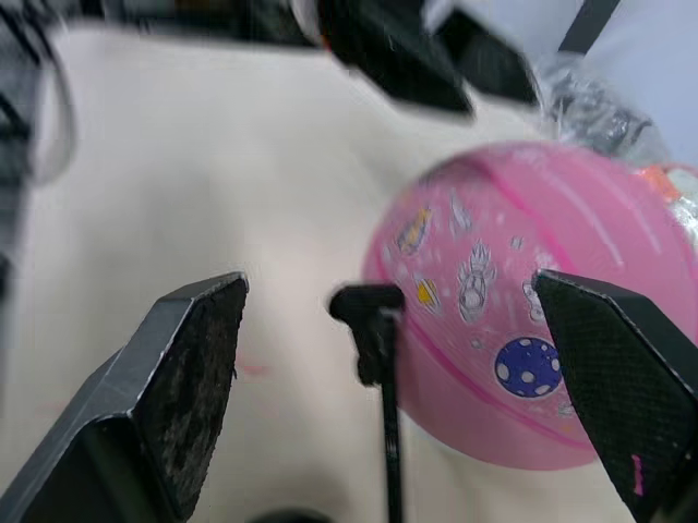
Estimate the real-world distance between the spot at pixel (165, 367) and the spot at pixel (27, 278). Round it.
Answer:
I get 29 cm.
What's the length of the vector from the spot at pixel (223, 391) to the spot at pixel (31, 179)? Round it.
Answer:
~36 cm
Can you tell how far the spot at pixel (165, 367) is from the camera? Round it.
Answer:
6 cm, roughly.
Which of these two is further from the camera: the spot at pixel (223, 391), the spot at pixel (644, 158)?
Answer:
That would be the spot at pixel (644, 158).
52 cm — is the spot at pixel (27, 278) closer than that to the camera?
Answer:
Yes
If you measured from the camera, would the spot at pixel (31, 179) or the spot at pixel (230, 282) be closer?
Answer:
The spot at pixel (230, 282) is closer.
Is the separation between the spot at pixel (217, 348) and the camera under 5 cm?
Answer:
No
